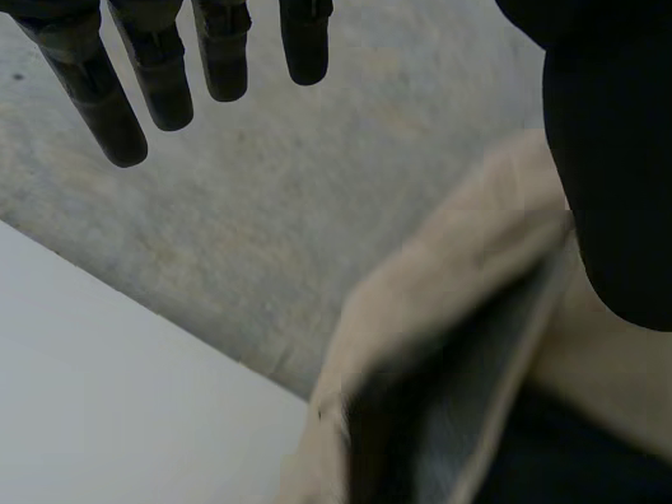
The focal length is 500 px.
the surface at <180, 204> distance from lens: 17.6 in
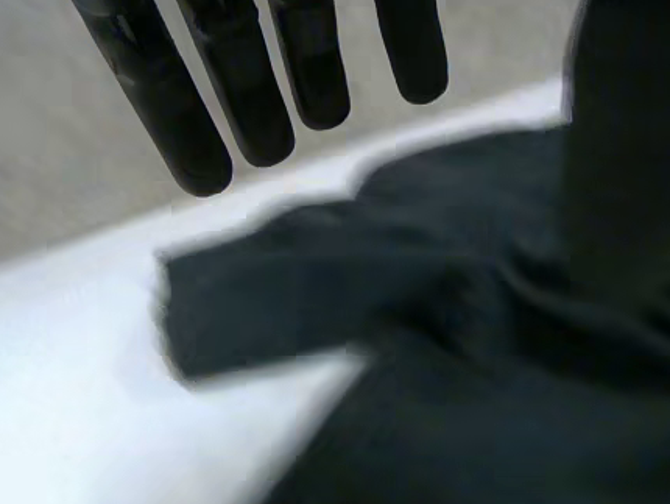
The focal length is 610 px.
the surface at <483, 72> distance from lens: 35.5 in
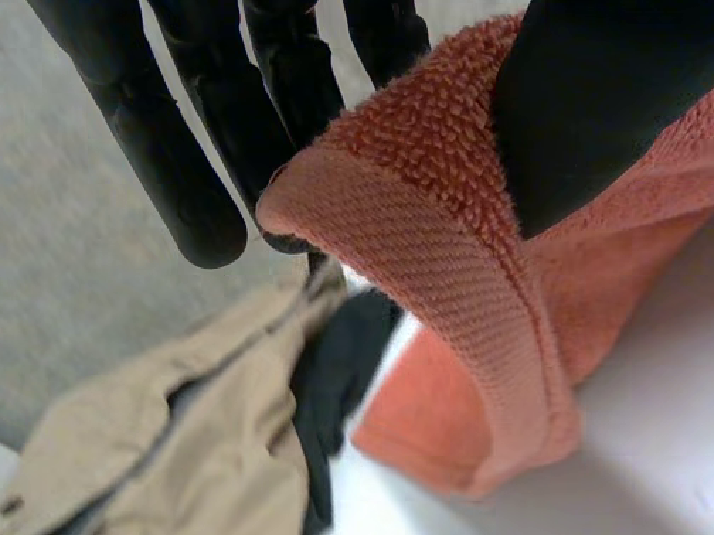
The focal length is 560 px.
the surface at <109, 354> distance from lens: 25.2 in
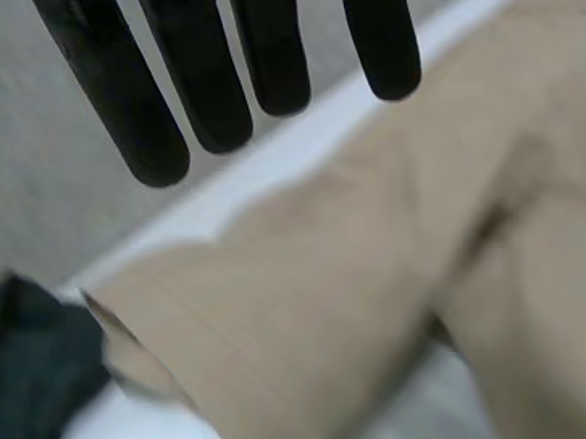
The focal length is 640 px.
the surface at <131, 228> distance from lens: 27.3 in
